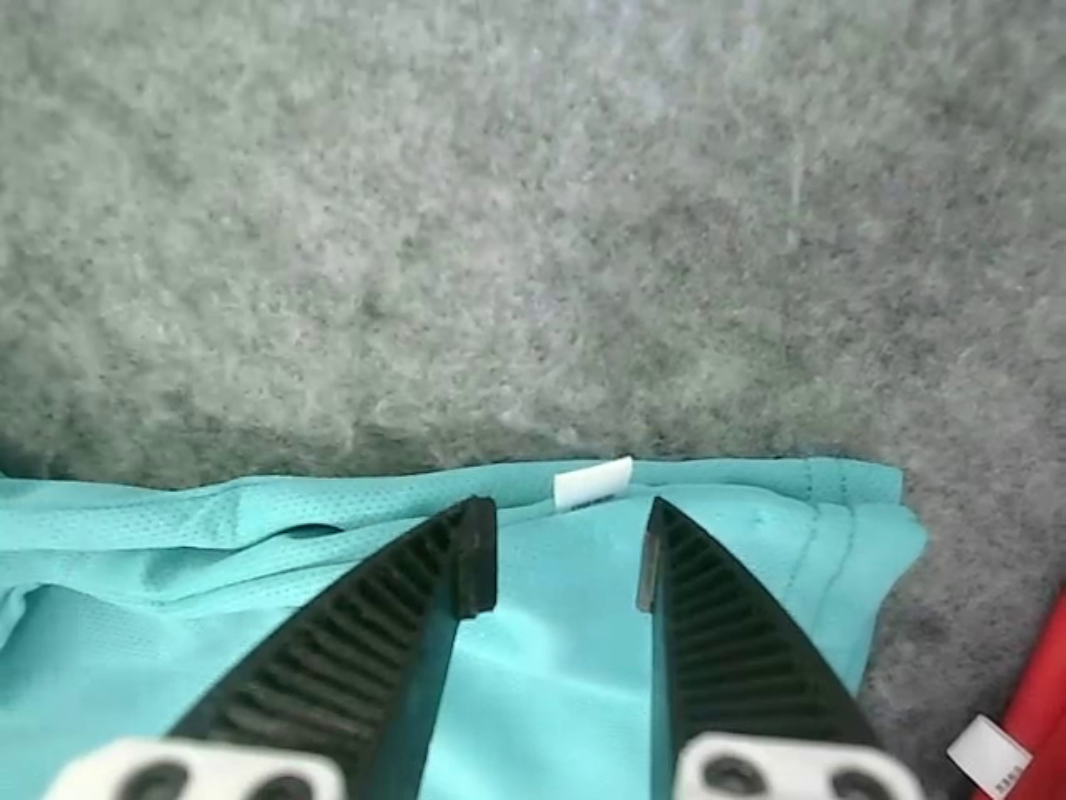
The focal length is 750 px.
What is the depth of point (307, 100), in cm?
12.5
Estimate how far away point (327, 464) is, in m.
0.155
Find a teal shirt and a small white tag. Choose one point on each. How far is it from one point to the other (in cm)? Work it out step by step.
Teal shirt: pixel (783, 552), depth ≈ 14.9 cm
Small white tag: pixel (595, 484), depth ≈ 15.1 cm
Offset across the image ≈ 3.9 cm
Depth offset = 15.1 - 14.9 = 0.2 cm
Straight-line distance = √(offset across the image² + depth offset²) = √(3.9² + 0.2²) = 3.9 cm
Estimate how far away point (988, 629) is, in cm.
17.6
